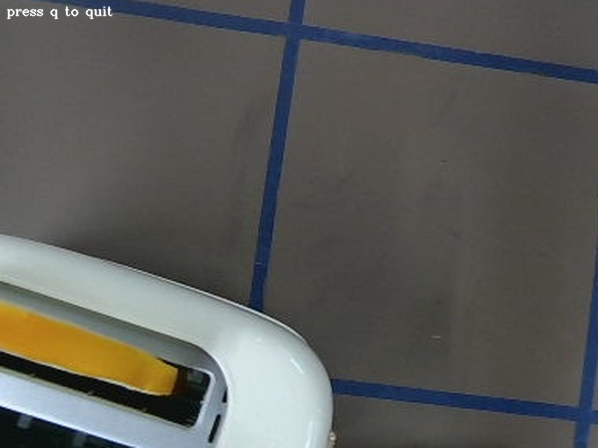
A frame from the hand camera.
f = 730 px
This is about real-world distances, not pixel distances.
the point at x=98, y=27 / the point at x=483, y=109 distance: 26.8 centimetres
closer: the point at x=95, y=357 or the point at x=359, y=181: the point at x=95, y=357
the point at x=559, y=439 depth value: 49.3 centimetres
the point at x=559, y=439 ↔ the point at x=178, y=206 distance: 30.8 centimetres
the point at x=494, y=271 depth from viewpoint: 50.0 centimetres
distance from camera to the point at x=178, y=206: 49.8 centimetres
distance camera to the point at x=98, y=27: 50.5 centimetres
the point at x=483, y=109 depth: 50.9 centimetres
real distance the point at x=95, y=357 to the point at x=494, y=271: 31.6 centimetres
